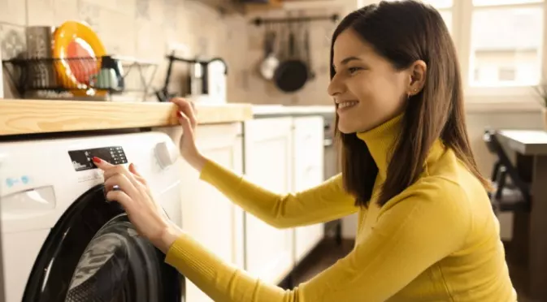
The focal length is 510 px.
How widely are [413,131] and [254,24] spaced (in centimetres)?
280

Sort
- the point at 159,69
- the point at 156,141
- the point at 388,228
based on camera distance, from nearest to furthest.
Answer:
the point at 388,228 → the point at 156,141 → the point at 159,69

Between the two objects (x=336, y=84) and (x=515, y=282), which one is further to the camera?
(x=515, y=282)

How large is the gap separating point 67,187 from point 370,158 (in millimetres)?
749

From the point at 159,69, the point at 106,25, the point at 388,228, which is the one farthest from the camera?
the point at 159,69

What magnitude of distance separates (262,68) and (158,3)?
4.32ft

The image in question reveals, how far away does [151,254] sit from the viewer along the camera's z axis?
1.05 metres

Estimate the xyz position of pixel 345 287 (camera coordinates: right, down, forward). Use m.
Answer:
(0.12, 0.24, 0.89)

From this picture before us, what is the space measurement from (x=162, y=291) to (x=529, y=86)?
312cm

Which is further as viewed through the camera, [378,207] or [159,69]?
[159,69]

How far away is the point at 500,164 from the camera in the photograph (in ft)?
9.59

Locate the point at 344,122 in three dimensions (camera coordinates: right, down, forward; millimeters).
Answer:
(153, -63, 1116)

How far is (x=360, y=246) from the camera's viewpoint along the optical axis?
914 millimetres

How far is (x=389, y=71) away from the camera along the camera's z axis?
3.36ft

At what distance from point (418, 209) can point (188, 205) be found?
2.16ft

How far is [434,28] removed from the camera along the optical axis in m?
1.02

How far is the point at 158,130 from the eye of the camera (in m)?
1.21

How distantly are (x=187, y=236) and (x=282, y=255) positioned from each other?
4.66 feet

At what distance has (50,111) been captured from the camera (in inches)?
33.0

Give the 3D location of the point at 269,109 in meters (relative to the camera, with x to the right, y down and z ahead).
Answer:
(-0.02, -0.17, 2.09)

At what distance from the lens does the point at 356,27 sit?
1048 mm

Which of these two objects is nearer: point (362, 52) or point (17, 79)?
point (362, 52)

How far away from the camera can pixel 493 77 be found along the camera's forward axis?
3.60 metres
